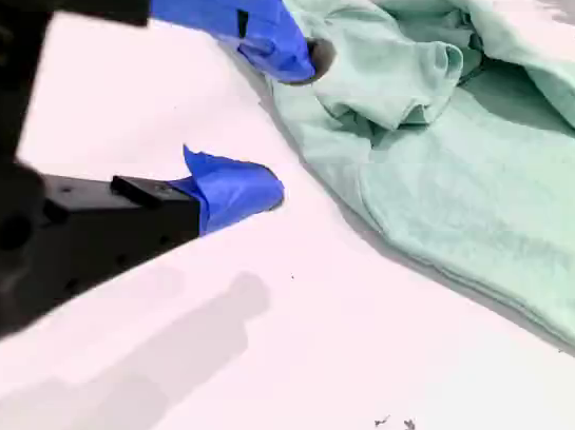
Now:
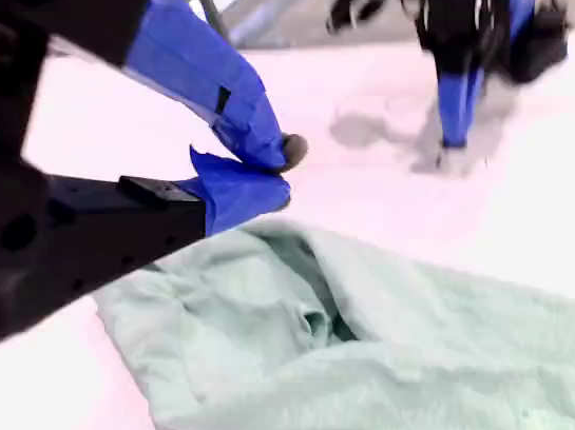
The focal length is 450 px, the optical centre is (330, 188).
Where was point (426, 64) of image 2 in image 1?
out of view
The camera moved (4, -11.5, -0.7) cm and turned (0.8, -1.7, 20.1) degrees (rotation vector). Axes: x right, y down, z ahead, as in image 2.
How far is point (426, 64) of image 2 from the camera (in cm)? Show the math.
In image 1: out of view, so can't triangulate
Depth: about 31.7 cm
